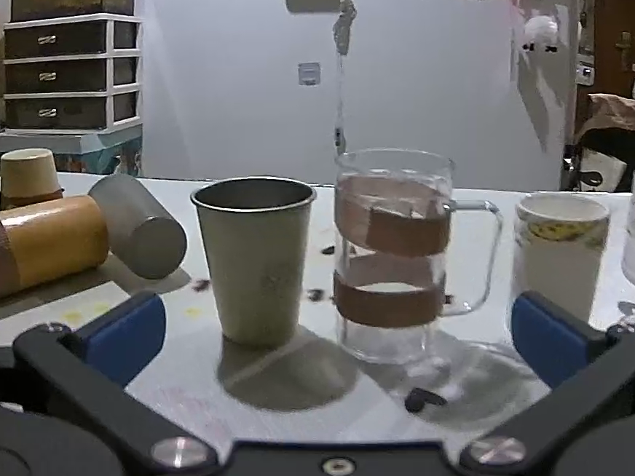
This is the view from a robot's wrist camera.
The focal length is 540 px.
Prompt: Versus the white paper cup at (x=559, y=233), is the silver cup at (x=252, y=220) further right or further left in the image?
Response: left

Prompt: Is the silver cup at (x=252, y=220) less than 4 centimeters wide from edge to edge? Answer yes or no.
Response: no

